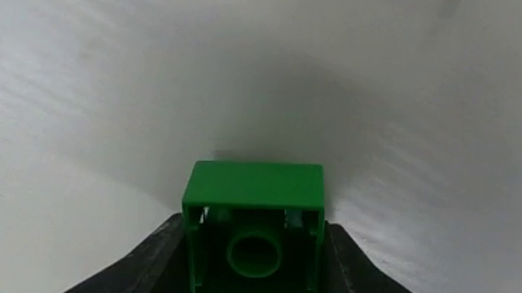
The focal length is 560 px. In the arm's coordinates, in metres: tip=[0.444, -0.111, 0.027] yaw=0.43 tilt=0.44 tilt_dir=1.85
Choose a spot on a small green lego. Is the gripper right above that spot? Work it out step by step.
Small green lego: pixel (253, 195)
Where the gripper would land: (256, 231)
Offset right in the image: about -0.001 m
Offset up in the image: about 0.018 m
Image right, in the arm's axes = (cos(yaw), sin(yaw)) = (cos(0.43), sin(0.43)) = (0.909, 0.417)
Image up, in the arm's axes = (-sin(yaw), cos(yaw)) = (-0.417, 0.909)
Move = offset right * image right + offset up * image up = -0.001 * (0.909, 0.417) + 0.018 * (-0.417, 0.909) = (-0.008, 0.016) m
New position = tip + move = (0.444, -0.111) + (-0.008, 0.016) = (0.436, -0.095) m
Distance to move = sqrt((-0.008)^2 + 0.016^2) = 0.018 m
Lined up (within 0.02 m)? 0.018 < 0.02, so yes
